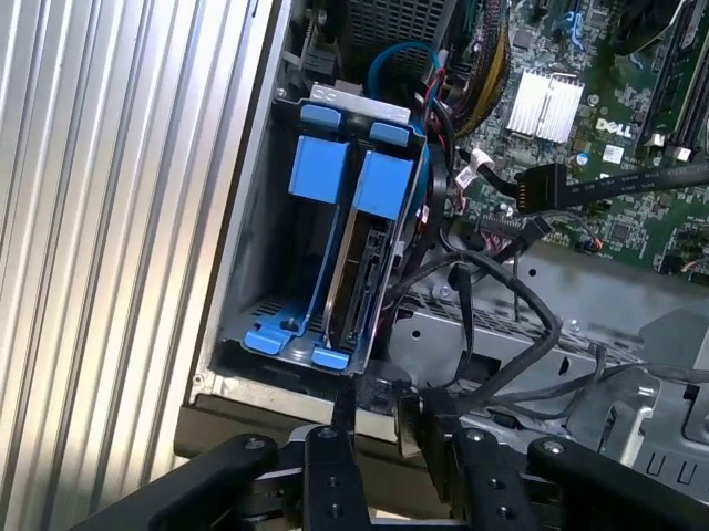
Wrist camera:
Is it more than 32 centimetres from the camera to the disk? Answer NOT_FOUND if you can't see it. no
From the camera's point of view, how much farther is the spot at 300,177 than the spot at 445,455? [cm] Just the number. 7.9
